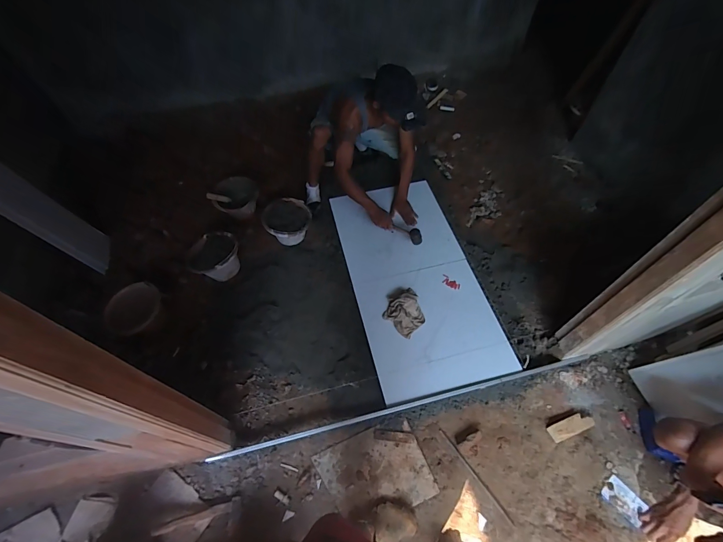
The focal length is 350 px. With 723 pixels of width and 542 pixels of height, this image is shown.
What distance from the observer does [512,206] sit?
194.4 cm

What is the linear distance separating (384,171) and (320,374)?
1.221 m

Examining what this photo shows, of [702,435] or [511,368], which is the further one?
[511,368]

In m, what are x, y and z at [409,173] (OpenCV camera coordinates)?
(0.246, -0.504, 1.786)

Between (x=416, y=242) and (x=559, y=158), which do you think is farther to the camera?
(x=559, y=158)

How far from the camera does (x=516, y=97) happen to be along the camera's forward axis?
232.9cm

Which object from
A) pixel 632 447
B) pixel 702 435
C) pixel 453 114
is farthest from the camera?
pixel 453 114

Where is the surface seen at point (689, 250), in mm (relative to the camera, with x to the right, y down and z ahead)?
(812, -51, 859)

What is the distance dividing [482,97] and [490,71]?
7.25 inches

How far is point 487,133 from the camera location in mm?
2276

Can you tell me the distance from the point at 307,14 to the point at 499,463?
8.454 ft

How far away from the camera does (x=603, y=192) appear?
1950 mm

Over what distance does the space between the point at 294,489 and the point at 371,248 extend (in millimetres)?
1042

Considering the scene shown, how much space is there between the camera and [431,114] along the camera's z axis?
238.6cm

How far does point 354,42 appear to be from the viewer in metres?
2.151

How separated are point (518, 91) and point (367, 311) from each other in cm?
188.1

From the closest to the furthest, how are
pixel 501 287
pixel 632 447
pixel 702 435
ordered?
1. pixel 702 435
2. pixel 632 447
3. pixel 501 287

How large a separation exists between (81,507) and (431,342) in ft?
4.464

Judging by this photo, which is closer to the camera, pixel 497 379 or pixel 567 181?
pixel 497 379

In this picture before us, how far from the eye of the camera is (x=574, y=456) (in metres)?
1.285

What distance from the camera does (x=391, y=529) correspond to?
1.132 meters

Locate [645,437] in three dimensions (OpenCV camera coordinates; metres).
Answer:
(1.075, 0.631, 1.315)

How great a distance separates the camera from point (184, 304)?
5.045ft
